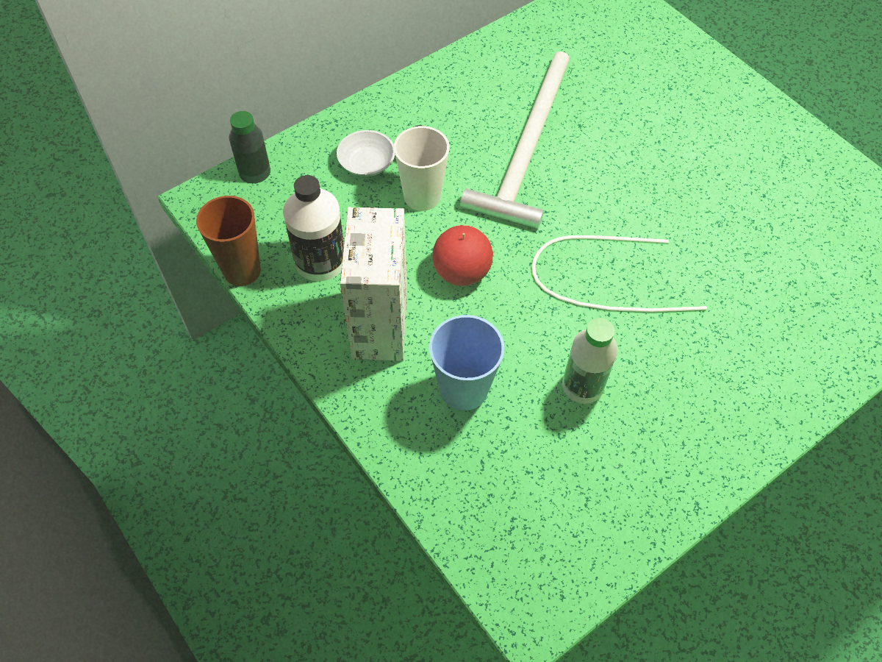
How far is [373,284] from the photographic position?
0.952 meters

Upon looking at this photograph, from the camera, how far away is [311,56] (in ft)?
4.815

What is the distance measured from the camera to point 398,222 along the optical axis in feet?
3.260

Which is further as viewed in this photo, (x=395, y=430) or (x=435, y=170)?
(x=435, y=170)

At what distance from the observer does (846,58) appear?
89.63 inches

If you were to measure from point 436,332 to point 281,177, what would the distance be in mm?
391

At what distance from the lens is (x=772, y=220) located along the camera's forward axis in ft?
3.982

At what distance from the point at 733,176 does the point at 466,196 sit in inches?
15.07

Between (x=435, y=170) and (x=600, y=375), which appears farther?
(x=435, y=170)

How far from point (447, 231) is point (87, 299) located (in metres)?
1.076

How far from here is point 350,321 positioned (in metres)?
1.018

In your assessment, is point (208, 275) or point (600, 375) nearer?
point (600, 375)

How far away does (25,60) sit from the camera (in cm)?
224.2

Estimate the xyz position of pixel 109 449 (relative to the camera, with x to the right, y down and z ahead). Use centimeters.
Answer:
(-63.6, 22.8, 170.9)

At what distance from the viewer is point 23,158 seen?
6.819 ft

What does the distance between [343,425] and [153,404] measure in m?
0.841

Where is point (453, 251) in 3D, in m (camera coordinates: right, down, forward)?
(0.016, -0.097, 1.099)
